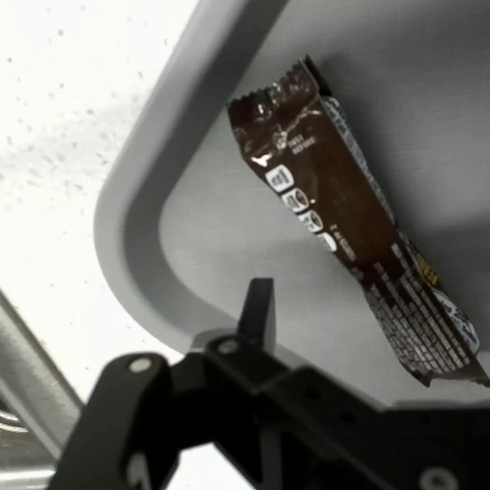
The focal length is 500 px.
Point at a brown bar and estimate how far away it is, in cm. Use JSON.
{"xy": [345, 203], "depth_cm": 15.5}
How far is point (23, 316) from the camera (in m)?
0.236
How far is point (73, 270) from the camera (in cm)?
21.9
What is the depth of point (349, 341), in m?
0.222
